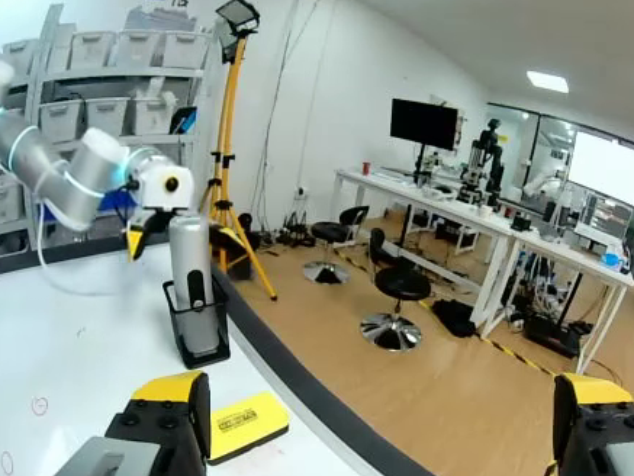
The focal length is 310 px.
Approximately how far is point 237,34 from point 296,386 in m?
1.896

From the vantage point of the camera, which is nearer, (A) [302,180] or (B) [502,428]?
(B) [502,428]

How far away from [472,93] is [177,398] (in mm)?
5762

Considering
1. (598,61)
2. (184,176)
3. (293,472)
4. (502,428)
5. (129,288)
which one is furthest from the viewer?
(598,61)

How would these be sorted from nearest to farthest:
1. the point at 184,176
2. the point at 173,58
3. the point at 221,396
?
the point at 221,396, the point at 184,176, the point at 173,58

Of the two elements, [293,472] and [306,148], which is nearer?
[293,472]

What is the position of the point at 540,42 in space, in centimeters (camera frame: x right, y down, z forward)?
(239.2, -233.1, 227.2)

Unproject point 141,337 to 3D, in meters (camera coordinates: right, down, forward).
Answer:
(-0.283, 0.147, 0.405)

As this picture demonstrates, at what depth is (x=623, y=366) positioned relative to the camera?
1247mm

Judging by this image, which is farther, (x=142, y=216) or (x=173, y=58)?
(x=173, y=58)

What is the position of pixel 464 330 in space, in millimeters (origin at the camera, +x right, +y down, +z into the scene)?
(917, 590, 1707)

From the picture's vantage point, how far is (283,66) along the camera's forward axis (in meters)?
2.527

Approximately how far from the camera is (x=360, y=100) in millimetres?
3197

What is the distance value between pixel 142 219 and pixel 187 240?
10.1 centimetres

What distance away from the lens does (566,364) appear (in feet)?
4.534

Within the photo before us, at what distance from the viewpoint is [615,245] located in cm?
116.1

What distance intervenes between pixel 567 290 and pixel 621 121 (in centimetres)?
376.4

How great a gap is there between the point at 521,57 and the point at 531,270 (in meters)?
2.924

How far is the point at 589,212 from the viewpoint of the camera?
4.460 ft

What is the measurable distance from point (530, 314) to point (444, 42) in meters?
3.681

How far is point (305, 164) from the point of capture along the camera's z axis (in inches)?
120.70

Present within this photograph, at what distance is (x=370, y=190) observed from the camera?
3.847 metres

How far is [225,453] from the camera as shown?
0.788 ft
